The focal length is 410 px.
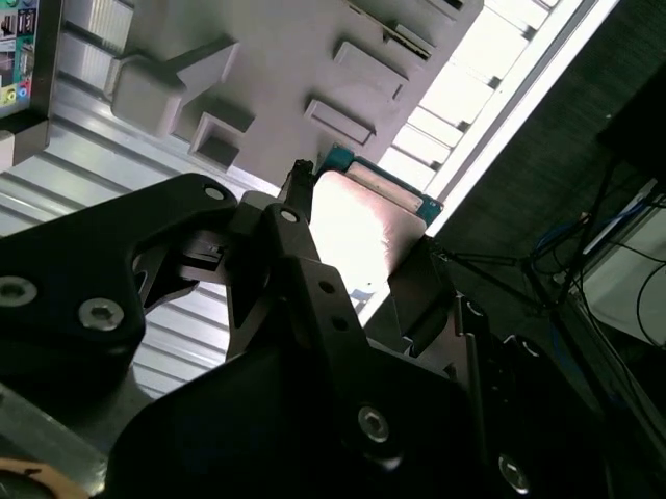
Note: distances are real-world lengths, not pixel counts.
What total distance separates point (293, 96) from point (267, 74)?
0.025 m

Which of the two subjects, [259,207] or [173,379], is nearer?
[259,207]

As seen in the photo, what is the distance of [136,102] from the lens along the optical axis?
7.75 inches

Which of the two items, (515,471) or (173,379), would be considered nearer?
(515,471)

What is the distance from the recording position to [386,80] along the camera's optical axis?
1.006 ft

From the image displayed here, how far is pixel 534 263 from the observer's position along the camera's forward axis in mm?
1233

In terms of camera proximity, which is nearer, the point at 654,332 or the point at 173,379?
the point at 173,379

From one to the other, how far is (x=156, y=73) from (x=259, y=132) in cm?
15.2

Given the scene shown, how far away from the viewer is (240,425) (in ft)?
0.199

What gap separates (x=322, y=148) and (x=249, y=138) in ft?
0.203

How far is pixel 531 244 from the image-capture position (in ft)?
4.466

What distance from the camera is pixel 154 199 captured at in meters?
0.093

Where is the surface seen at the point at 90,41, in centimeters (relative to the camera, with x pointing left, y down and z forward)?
(18.8, -16.1, 31.8)

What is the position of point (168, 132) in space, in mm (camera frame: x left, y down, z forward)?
(83, -59, 209)

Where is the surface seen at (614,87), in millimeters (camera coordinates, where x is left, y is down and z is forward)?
(-755, -426, 1087)

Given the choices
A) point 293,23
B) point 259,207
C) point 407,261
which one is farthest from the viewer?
point 293,23

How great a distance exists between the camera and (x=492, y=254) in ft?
4.556

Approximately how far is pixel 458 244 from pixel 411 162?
3.540ft

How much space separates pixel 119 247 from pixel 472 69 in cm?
31.4

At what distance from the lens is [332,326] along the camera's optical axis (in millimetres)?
76

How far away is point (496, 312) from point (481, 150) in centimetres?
128.0

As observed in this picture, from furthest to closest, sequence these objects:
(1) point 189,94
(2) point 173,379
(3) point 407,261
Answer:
(2) point 173,379 → (1) point 189,94 → (3) point 407,261

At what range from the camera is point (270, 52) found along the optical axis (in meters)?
0.311
